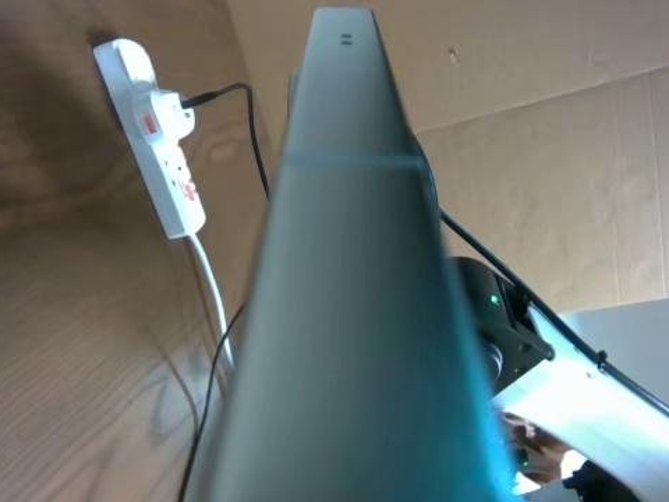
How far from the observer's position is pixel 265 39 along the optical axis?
0.847 meters

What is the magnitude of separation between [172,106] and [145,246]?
5.65 inches

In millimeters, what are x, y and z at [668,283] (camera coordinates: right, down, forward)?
(620, 61, 837)

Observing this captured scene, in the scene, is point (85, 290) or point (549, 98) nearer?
point (85, 290)

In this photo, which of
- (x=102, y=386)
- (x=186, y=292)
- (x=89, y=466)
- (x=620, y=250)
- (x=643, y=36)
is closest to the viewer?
(x=89, y=466)

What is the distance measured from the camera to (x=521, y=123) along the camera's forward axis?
0.802 m

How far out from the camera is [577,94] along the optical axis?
0.767m

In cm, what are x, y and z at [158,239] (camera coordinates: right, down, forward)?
(-18.9, -1.3, 48.2)

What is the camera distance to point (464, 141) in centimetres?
83.3

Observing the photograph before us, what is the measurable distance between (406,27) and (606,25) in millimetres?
321

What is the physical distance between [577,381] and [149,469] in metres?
0.359

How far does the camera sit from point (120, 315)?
40.7 cm

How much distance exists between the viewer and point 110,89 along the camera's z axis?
1.469ft

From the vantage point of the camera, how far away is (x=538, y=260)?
872 millimetres

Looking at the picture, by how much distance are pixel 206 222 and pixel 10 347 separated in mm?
318

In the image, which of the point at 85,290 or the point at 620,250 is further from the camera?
the point at 620,250

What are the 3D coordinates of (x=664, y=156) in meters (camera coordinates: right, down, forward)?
(0.563, -0.160, 0.769)

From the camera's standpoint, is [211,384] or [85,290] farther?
[211,384]

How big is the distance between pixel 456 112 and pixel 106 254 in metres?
0.647

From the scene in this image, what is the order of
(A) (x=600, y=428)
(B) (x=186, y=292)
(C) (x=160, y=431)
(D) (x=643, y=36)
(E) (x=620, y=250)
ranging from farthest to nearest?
(E) (x=620, y=250) > (D) (x=643, y=36) > (B) (x=186, y=292) > (C) (x=160, y=431) > (A) (x=600, y=428)

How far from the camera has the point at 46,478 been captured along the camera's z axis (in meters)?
0.306

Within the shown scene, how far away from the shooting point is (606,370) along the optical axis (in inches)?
11.09

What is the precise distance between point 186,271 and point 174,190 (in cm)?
9.6
